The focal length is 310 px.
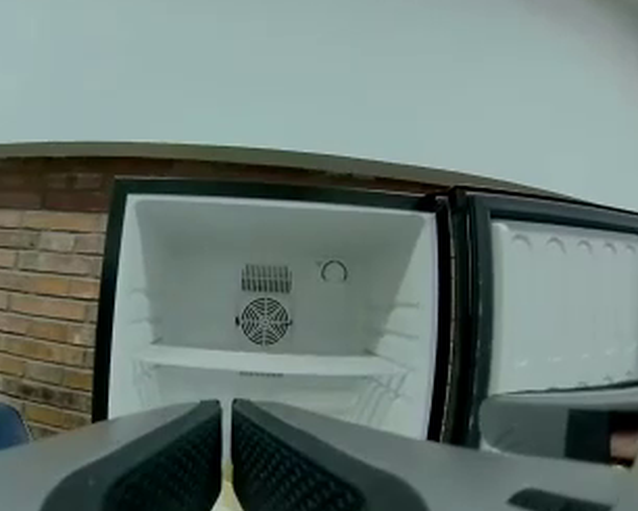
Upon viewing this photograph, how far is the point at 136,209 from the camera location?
34.0 cm

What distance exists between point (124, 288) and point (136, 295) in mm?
39

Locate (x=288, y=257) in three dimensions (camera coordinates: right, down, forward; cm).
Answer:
(-5.5, 0.4, 59.2)

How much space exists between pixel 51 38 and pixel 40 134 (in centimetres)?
34.0

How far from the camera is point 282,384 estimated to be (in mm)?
567

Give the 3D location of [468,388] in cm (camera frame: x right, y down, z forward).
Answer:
(17.9, 15.2, 36.0)

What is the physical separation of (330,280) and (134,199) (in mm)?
383

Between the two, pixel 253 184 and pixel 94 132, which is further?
pixel 94 132

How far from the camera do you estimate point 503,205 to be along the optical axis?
0.391m

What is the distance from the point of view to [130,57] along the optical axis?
634 mm

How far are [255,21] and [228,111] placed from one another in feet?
1.012

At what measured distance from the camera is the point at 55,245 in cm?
65.9

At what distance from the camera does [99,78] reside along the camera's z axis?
1.986ft

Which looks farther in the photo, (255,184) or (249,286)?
(249,286)

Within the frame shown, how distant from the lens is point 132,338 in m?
0.351

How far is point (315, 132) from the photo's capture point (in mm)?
740

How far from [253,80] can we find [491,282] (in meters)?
0.677

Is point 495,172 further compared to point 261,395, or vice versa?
point 495,172

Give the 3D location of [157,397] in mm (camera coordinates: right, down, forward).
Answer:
(-268, 255, 474)

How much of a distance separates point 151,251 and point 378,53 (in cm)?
81.3

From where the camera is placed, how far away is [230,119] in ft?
2.254
